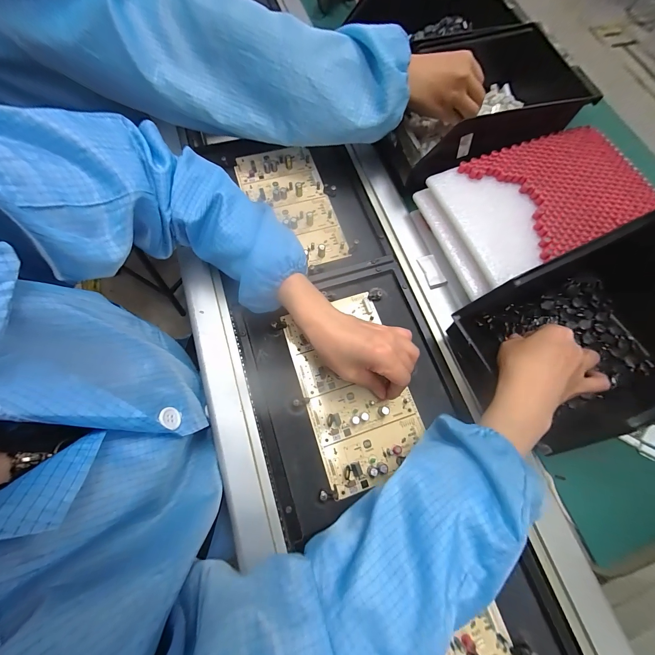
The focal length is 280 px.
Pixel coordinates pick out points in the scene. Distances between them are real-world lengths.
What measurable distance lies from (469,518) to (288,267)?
253mm

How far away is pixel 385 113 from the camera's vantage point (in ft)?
1.14

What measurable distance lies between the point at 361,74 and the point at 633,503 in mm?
577

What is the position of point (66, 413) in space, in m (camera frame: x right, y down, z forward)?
(-0.156, 0.051, 0.168)

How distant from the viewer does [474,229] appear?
33.4 cm

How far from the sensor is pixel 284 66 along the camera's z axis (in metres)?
0.33

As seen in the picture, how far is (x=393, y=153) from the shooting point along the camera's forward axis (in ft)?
1.35

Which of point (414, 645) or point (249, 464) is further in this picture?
point (249, 464)

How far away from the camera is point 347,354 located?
0.27 meters

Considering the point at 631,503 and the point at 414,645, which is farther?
the point at 631,503

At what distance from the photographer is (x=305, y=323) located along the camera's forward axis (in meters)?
0.28

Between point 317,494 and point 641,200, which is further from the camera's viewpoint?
point 641,200

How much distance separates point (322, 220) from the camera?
1.377 feet

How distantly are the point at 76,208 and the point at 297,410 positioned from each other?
27.5cm

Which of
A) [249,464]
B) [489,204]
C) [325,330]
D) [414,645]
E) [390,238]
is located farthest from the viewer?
[390,238]

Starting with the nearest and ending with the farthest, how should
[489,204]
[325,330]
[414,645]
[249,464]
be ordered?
[414,645] → [325,330] → [249,464] → [489,204]

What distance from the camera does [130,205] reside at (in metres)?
0.23

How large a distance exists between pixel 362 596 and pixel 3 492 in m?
0.20

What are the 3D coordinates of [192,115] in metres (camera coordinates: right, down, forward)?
(-0.184, -0.289, 0.383)

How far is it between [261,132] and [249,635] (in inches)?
19.56

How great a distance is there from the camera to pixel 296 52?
0.33m

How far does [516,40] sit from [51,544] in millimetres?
693

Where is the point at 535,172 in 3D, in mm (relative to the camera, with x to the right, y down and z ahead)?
(260, -193, 350)
